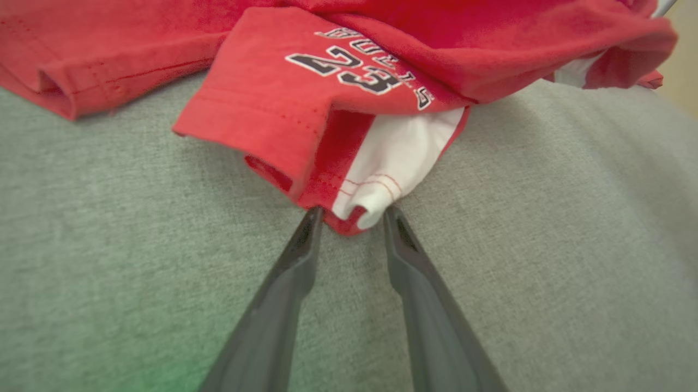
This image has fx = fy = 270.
The garment at pixel (262,115) or the spot at pixel (241,172), which one's closer?
Answer:
Looks like the garment at pixel (262,115).
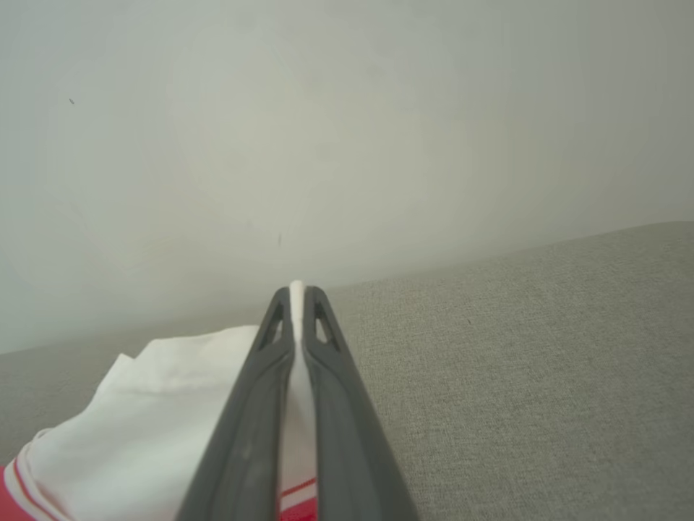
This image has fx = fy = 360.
The spot at pixel (50,247) or the cushion at pixel (572,361), which one's closer?
Answer:
Looks like the cushion at pixel (572,361).
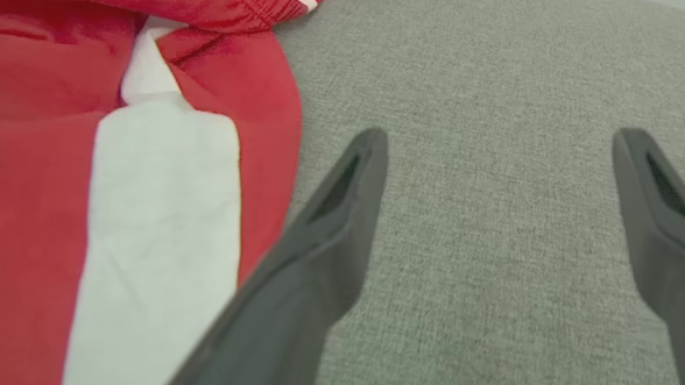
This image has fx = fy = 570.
The spot at pixel (364,206) or the spot at pixel (535,344), which one's closer?
Answer:
Looks like the spot at pixel (364,206).
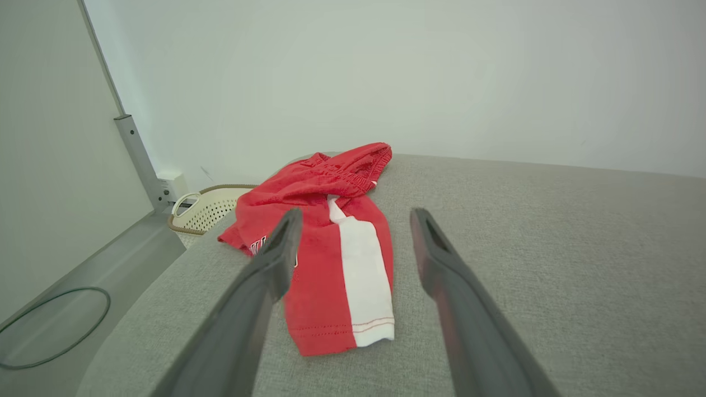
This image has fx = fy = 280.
The garment at pixel (330,242) or the spot at pixel (436,124), which one's closer?
Answer:
Looks like the garment at pixel (330,242).
